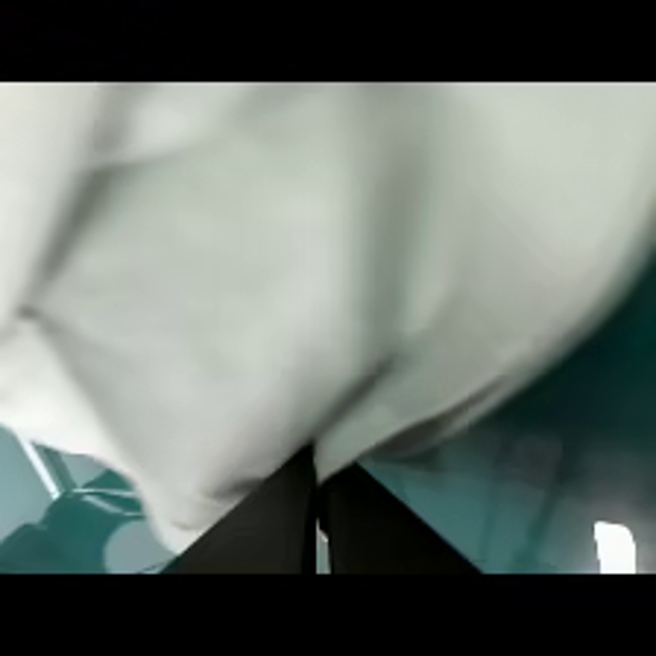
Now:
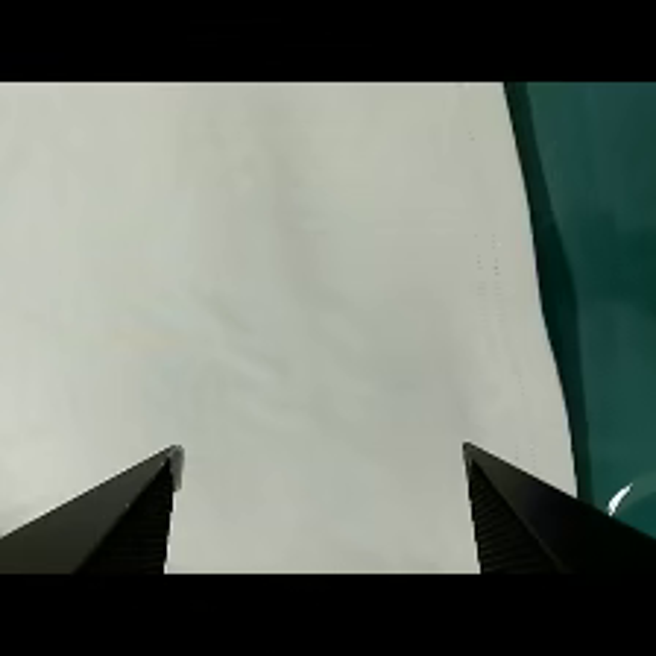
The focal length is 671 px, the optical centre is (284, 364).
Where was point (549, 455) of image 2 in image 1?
out of view
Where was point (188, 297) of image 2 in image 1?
[511, 258]
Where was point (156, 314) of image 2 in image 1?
[406, 292]
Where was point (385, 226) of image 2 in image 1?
out of view
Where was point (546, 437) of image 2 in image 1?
out of view
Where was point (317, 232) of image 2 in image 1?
out of view
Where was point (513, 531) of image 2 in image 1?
on the gripper
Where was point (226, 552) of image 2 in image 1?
out of view
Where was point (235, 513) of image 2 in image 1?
out of view
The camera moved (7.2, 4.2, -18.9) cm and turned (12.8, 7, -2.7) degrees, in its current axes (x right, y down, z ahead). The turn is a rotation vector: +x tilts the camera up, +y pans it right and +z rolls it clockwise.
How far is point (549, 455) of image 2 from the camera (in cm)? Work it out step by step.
Same point in image 1: out of view, so can't triangulate
Estimated depth ≈ 25.3 cm
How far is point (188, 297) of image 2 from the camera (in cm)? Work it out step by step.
Same point in image 1: (511, 258)
Lens distortion: small
With the camera's turn undone = (511, 258) rotated by (-12.8, -7, 2.7) degrees = (422, 418)
Parallax in x = 422 - 188 = 234 px
Pixels from centre = 422 - 284 = 138 px
Depth = (focal length × move right - pixels from centre × move ahead) / parallax = (671 × 7.2 - 138 × (-18.9)) / 234 = (4831.2 - (-2608.2)) / 234 = 7439.4 / 234 = 31.8 cm
